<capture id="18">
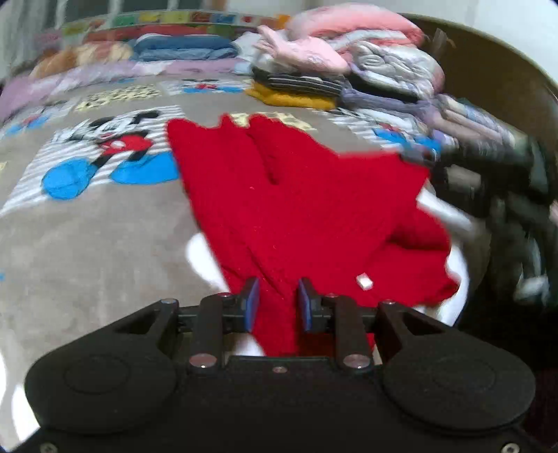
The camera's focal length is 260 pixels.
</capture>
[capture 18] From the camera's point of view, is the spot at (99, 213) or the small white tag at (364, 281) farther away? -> spot at (99, 213)
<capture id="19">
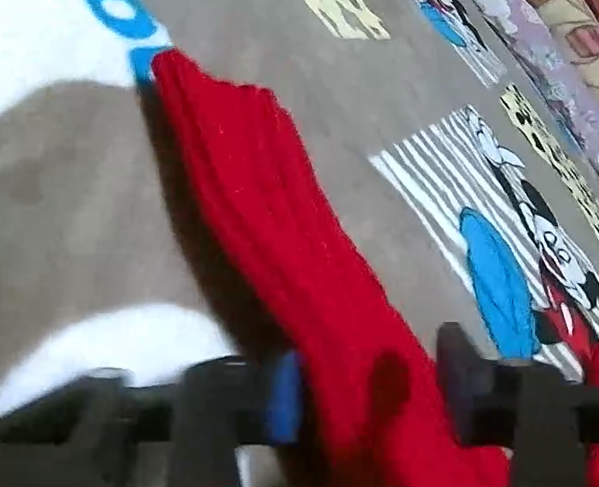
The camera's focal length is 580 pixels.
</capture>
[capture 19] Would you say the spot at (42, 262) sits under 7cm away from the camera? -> No.
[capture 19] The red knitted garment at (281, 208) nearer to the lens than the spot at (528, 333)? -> Yes.
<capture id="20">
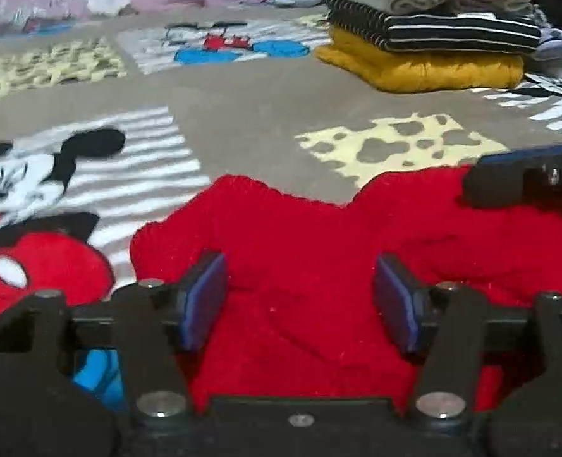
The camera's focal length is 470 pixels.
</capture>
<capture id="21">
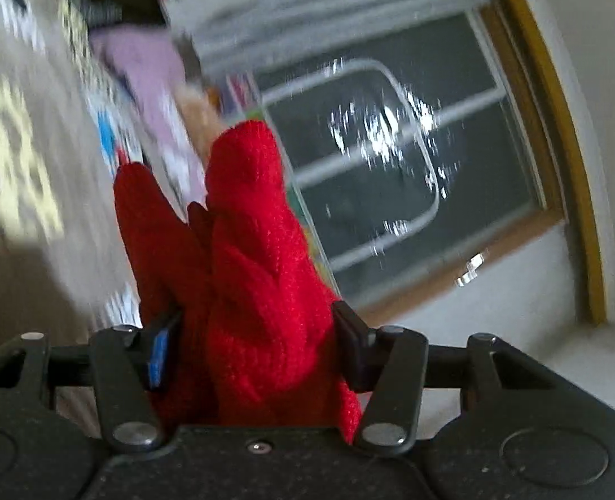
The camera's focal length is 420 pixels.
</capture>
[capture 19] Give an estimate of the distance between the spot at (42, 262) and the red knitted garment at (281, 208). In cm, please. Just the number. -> 7.5
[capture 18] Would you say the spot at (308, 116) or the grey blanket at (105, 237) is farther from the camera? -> spot at (308, 116)
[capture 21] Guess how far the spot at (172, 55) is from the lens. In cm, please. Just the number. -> 140.3
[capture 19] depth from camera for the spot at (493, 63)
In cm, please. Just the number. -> 88.5
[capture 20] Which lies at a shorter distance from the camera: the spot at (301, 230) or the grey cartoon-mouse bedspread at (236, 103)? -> spot at (301, 230)
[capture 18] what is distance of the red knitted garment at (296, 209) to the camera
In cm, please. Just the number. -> 21.5
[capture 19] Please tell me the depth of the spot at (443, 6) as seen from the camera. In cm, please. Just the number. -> 82.2
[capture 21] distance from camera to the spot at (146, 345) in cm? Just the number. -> 9.9
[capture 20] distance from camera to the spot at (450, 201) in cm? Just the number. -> 18.4
